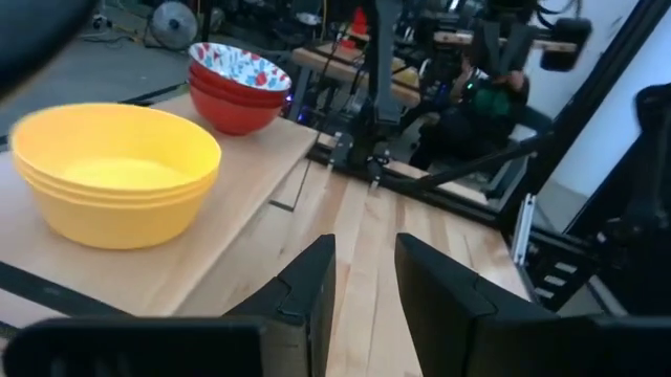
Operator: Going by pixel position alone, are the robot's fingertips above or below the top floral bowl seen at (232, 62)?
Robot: Below
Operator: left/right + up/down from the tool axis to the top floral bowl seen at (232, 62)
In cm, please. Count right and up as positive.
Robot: (-14.7, 6.3)
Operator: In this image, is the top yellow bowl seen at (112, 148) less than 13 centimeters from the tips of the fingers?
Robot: No
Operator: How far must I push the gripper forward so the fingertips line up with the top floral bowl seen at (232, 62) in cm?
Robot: 36.9
